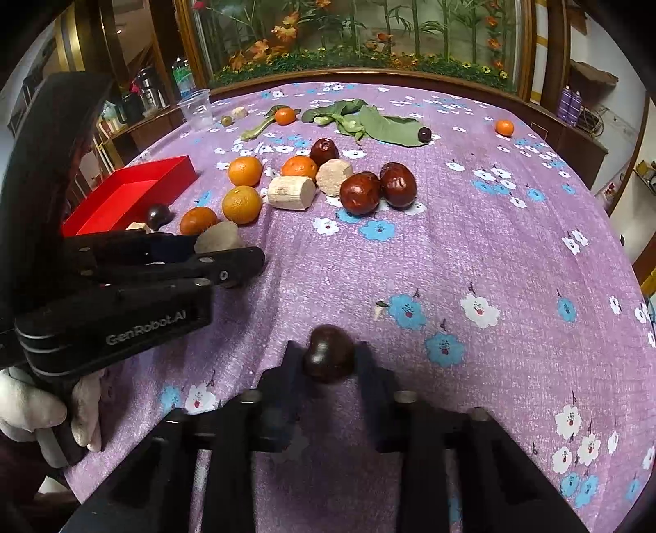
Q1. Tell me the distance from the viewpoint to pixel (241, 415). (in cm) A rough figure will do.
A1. 7 cm

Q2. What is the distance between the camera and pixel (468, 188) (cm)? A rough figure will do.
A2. 20 cm

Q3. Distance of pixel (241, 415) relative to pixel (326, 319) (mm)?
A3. 82 mm

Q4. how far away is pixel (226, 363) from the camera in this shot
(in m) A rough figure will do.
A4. 0.13 m

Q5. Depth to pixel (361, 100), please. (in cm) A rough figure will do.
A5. 34 cm

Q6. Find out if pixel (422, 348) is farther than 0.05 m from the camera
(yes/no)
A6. yes

